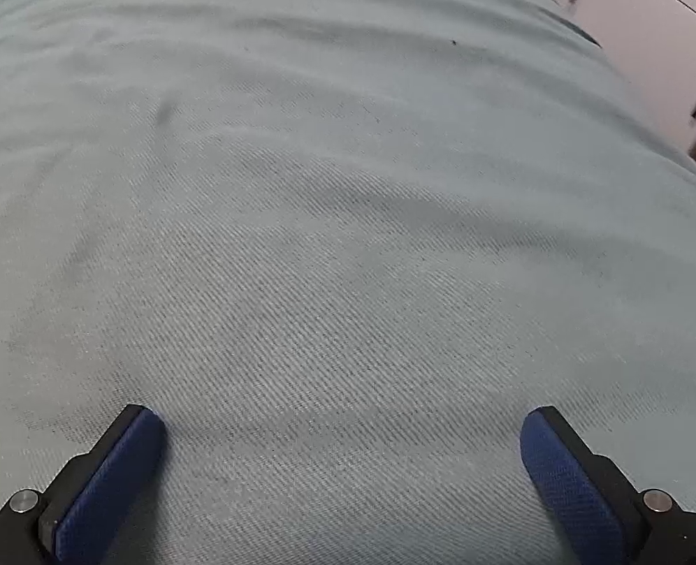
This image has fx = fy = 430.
Point to the sheet, then give the depth in inches.
Answer: [308, 162], 6 inches
Checking: how far is the surface at [527, 306] from my camera right now? A rough figure will do.
Answer: 5 inches
